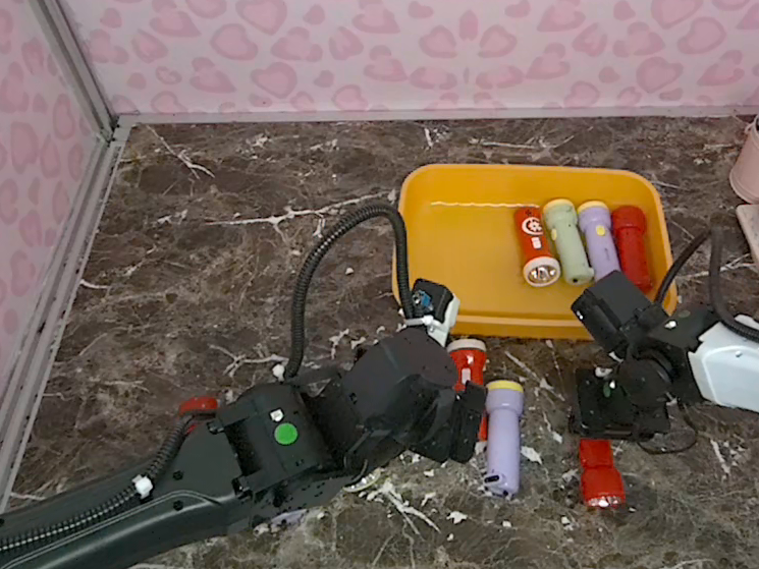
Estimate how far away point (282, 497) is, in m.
0.504
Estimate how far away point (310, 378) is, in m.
0.572
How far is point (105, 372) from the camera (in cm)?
95.8
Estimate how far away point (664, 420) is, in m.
0.804
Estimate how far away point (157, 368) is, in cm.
96.0
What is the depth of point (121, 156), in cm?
120.4
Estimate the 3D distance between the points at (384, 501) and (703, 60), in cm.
80.2
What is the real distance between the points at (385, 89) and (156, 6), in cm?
36.4
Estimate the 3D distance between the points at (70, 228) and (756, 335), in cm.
97.8
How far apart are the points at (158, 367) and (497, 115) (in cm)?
64.0
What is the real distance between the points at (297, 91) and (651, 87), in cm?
57.6
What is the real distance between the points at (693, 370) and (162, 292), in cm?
70.3
